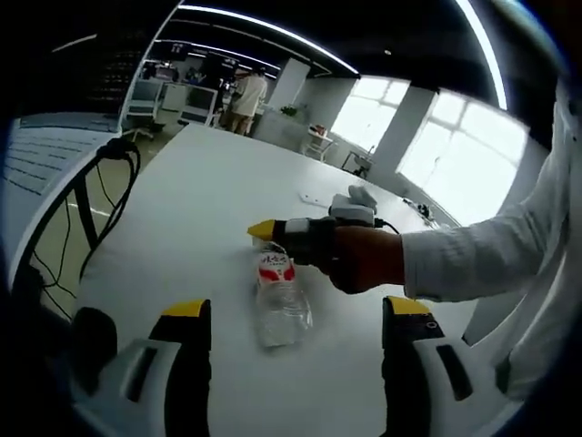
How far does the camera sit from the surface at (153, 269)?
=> Approximately 0.193 metres
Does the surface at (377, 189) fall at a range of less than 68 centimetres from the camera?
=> No
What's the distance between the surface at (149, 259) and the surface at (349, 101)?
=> Approximately 5.040 metres
